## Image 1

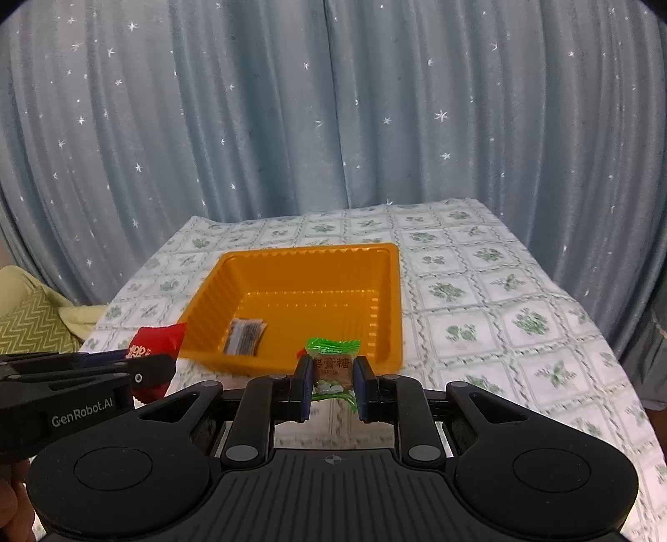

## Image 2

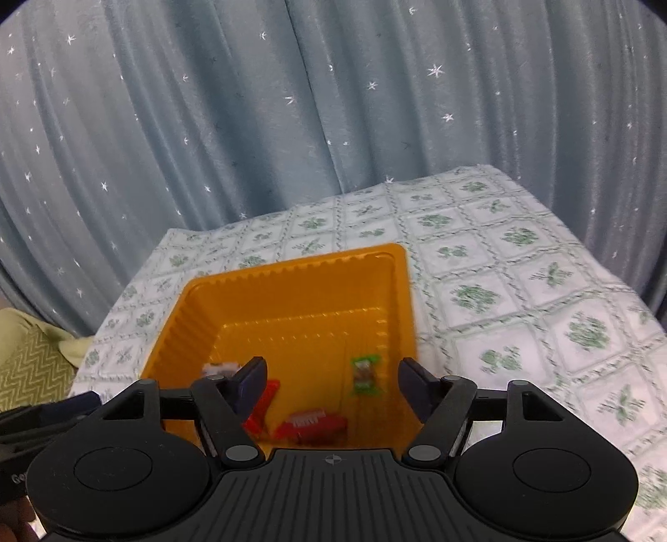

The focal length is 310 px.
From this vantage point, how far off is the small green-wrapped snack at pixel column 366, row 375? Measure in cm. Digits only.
27.4
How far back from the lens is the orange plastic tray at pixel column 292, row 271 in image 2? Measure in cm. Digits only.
33.6
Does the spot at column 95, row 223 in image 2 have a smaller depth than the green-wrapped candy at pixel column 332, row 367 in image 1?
no
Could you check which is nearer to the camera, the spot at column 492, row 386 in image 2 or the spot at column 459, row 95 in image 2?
spot at column 492, row 386 in image 2
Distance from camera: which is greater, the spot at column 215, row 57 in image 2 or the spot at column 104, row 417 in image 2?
spot at column 215, row 57 in image 2
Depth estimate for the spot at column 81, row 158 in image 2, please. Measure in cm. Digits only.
55.7
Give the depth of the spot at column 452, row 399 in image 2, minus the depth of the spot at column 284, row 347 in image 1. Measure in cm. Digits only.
-31.4
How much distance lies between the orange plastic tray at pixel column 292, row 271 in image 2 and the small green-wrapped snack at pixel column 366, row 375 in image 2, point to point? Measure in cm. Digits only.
13.7
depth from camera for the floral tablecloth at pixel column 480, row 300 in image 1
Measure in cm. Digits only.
40.9
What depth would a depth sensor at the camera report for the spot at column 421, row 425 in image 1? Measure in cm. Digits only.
6.7
